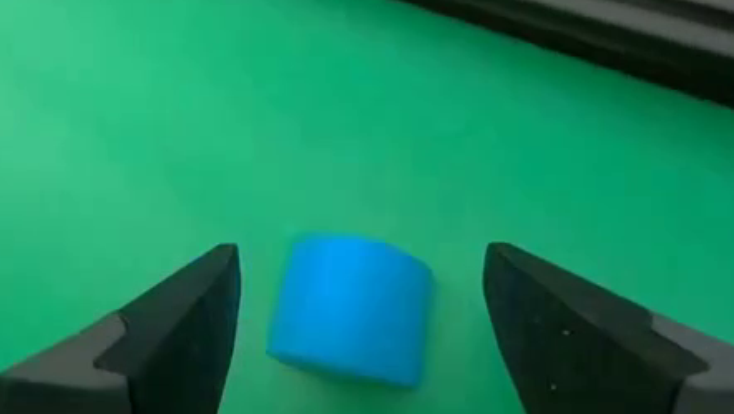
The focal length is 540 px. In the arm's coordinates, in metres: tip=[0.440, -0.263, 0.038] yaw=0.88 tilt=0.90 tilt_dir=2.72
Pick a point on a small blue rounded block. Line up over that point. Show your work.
Small blue rounded block: at (351, 306)
Spot straight below the gripper: (371, 280)
Offset right in the image ~ -0.005 m
Offset up in the image ~ -0.005 m
Image right, in the arm's axes = (cos(yaw), sin(yaw)) = (cos(0.88), sin(0.88)) = (0.637, 0.771)
Image up, in the arm's axes = (-sin(yaw), cos(yaw)) = (-0.771, 0.637)
Move = offset right * image right + offset up * image up = -0.005 * (0.637, 0.771) + (-0.005) * (-0.771, 0.637) = (0.001, -0.007) m
Goal = tip + move = (0.440, -0.263) + (0.001, -0.007) = (0.441, -0.270) m
Length of the move = sqrt(0.001**2 + (-0.007)**2) = 0.007 m
Lined up before moving (within 0.02 m)? 0.007 < 0.02, so yes
